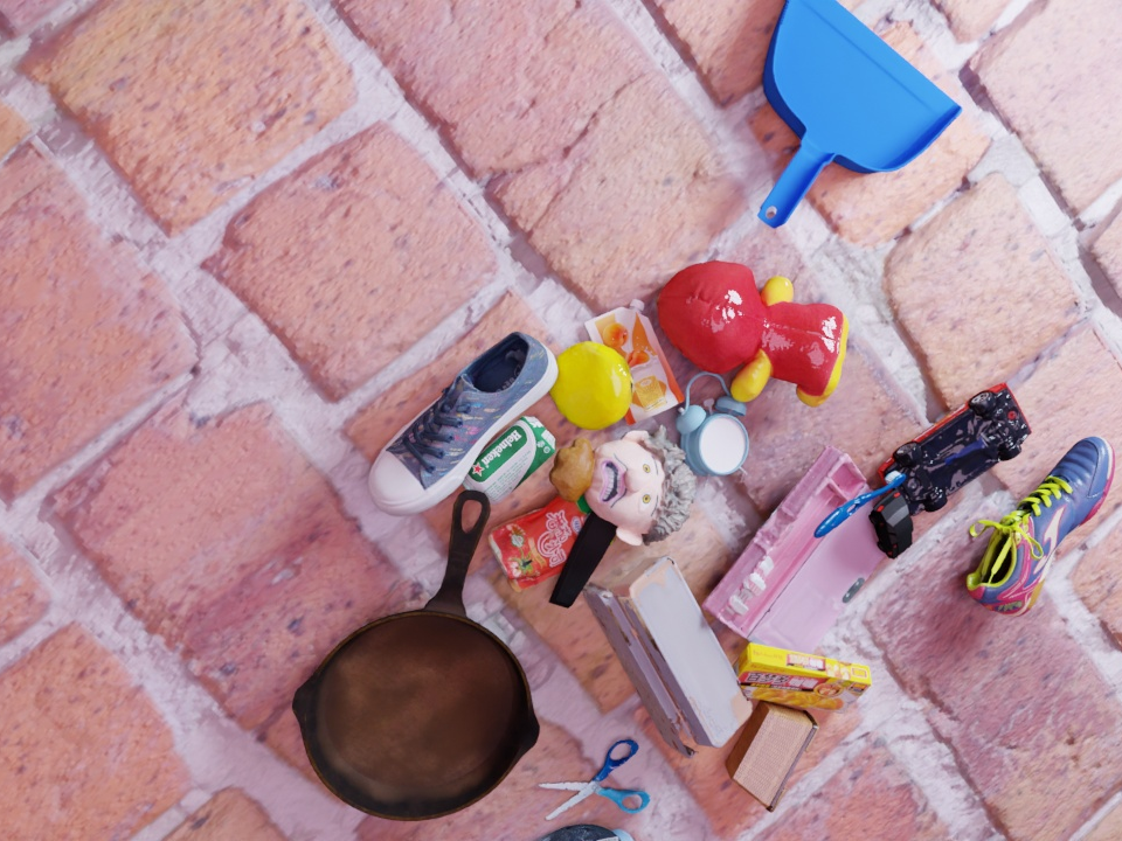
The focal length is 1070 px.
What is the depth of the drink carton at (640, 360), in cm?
115.8
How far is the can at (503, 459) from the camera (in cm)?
111.9
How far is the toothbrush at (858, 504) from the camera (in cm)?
119.2
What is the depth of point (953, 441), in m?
1.225
